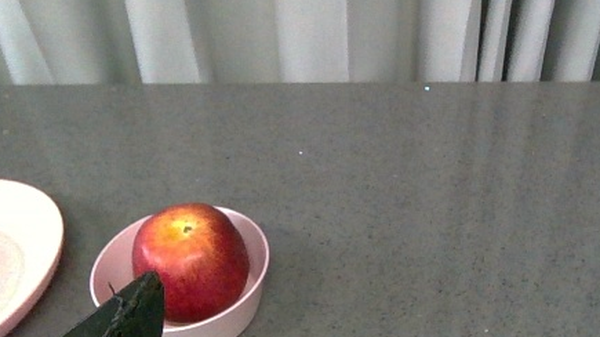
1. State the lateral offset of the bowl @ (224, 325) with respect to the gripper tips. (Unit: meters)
Left: 0.088 m.
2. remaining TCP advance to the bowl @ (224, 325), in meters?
0.182 m.
